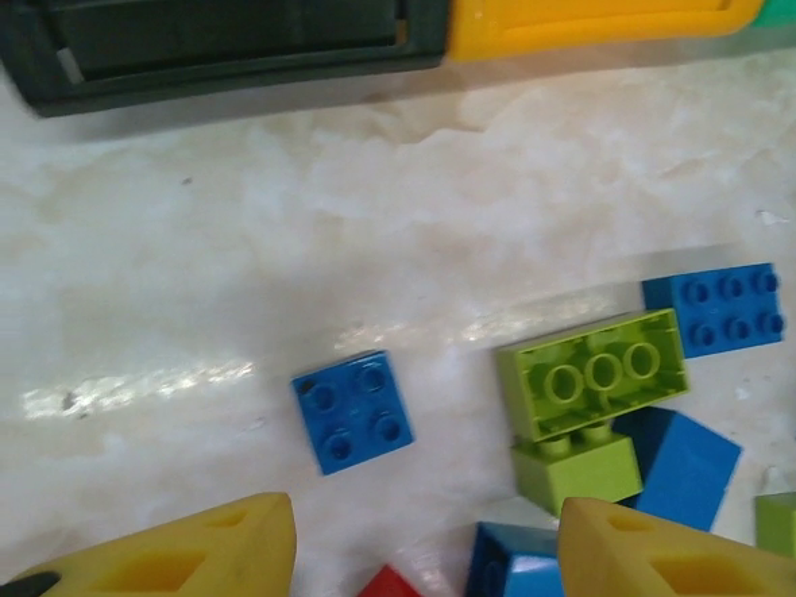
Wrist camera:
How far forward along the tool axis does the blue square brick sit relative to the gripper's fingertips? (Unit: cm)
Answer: 6.8 centimeters or so.
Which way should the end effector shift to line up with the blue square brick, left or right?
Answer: Left, I think.
